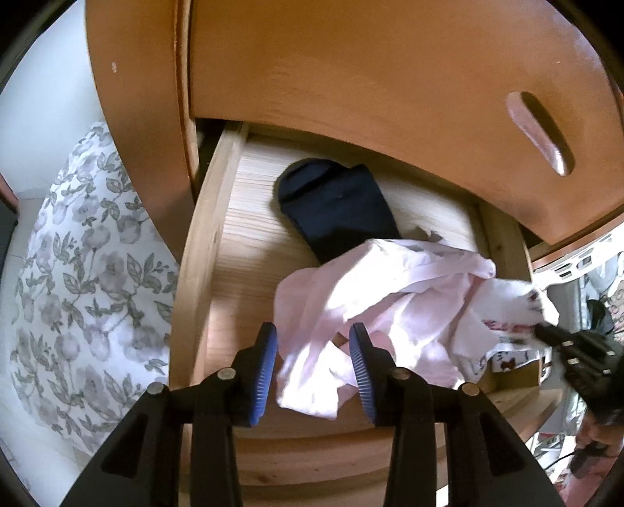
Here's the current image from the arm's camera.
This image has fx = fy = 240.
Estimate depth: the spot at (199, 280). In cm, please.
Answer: 10.7 cm
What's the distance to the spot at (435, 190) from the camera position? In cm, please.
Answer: 27.7 cm
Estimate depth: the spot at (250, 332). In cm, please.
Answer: 16.2 cm
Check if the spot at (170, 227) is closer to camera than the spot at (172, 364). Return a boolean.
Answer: false
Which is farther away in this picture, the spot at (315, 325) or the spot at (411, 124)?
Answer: the spot at (315, 325)
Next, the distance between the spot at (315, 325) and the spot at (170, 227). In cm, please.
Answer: 14.4 cm
